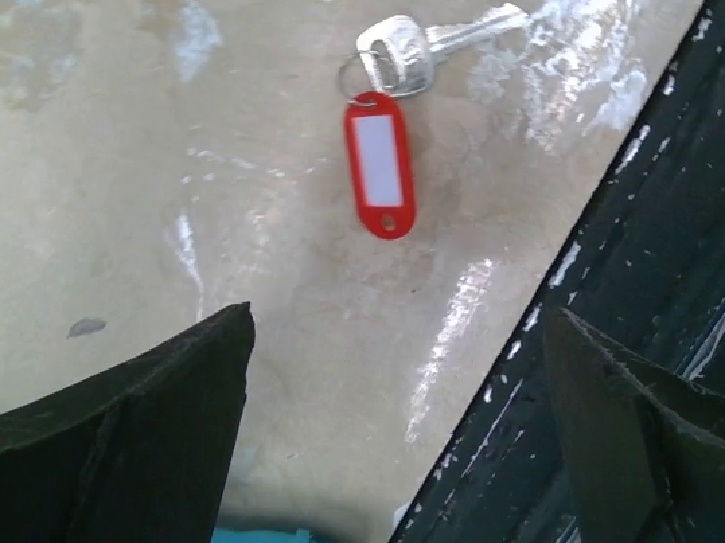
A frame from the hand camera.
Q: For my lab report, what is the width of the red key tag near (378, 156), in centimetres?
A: 2.0 cm wide.
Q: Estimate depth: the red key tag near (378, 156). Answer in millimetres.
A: About 190 mm from the camera.
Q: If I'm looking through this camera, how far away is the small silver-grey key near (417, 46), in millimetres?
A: It's about 186 mm away.
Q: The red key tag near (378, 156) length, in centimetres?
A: It comes to about 4.9 cm.
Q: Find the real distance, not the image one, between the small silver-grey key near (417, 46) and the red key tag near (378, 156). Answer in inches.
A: My estimate is 1.5 in.
